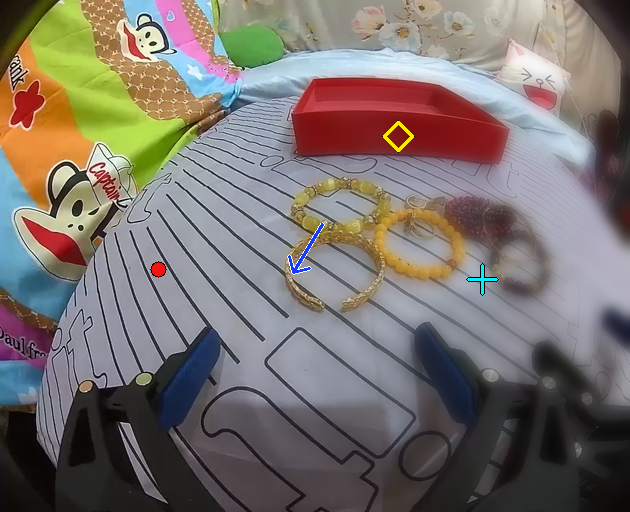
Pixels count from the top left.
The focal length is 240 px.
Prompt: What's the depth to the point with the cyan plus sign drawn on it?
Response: About 5.1 in.

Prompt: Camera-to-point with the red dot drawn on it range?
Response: That's 6.3 in.

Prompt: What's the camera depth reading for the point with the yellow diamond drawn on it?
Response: That's 8.3 in.

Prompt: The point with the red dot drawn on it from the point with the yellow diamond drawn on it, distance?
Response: My estimate is 9.7 in.

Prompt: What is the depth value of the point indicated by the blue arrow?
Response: Around 5.9 in.

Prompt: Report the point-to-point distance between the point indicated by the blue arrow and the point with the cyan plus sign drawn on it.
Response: roughly 4.9 in

